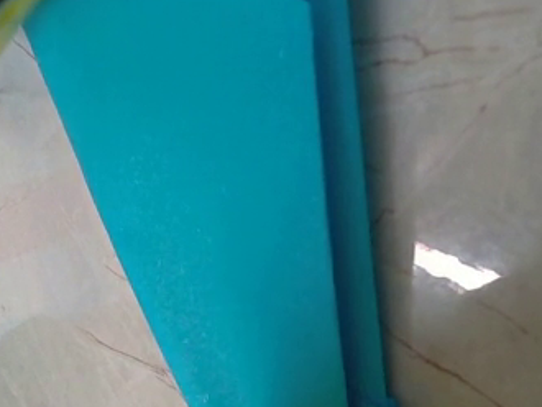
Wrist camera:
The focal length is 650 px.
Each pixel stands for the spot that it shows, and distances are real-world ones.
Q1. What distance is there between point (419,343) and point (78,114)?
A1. Best guess: 5.7 cm.

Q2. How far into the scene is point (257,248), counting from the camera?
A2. The depth is 7.5 cm.

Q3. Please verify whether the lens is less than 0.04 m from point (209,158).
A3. no

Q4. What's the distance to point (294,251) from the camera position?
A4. 7.1 cm from the camera.

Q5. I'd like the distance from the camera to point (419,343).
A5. About 6.4 cm from the camera.

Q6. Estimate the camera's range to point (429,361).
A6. Point (429,361) sits about 6.4 cm away.

